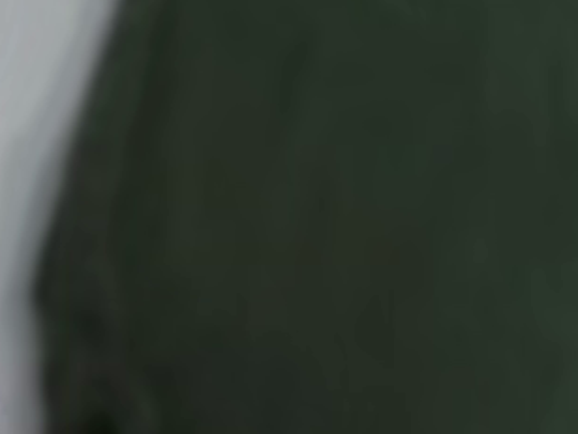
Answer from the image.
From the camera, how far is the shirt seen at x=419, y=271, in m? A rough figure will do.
Around 0.32 m.
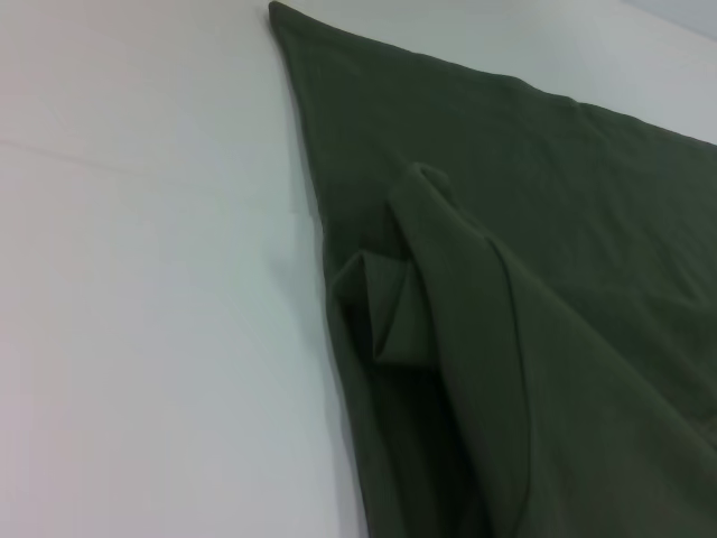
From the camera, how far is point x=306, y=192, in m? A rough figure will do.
Around 0.32 m.
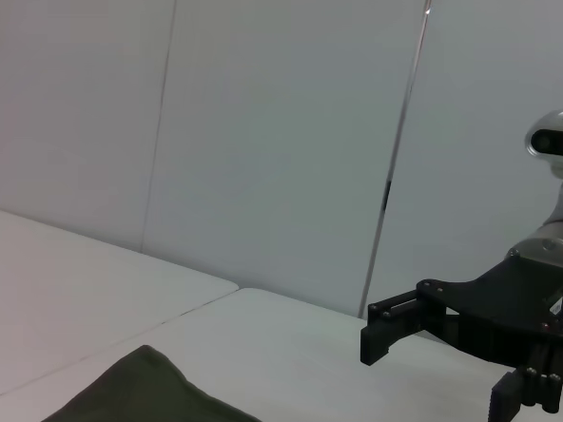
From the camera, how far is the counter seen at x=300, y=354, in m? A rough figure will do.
Around 0.66 m.
